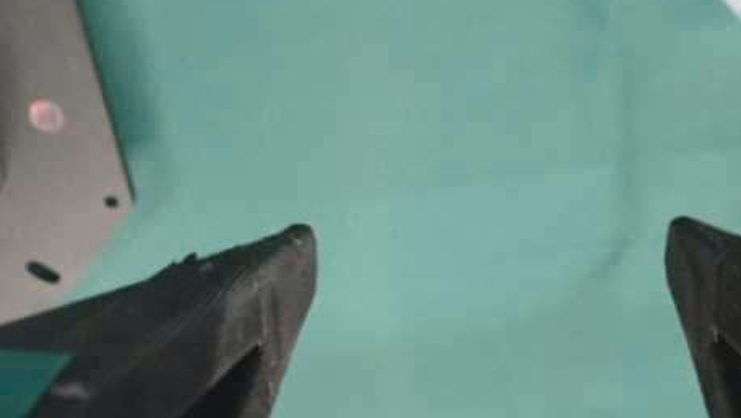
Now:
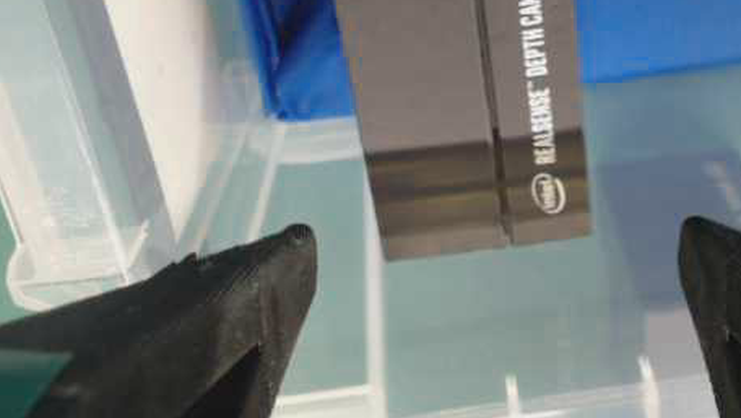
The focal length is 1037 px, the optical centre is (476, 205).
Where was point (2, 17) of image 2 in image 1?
out of view
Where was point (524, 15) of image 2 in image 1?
out of view
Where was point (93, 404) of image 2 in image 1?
on the gripper
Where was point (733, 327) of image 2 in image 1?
on the gripper
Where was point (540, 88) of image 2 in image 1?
out of view
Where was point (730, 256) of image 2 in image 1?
on the gripper
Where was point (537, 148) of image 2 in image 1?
out of view
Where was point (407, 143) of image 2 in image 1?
out of view
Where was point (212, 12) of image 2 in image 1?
out of view
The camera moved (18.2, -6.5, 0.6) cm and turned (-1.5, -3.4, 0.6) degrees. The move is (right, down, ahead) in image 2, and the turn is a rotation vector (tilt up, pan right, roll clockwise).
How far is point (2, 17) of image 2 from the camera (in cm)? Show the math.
Same point in image 1: out of view, so can't triangulate
Depth by eye ≈ 17.5 cm
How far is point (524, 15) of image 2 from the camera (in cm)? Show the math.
Same point in image 1: out of view, so can't triangulate
Depth by eye ≈ 22.9 cm
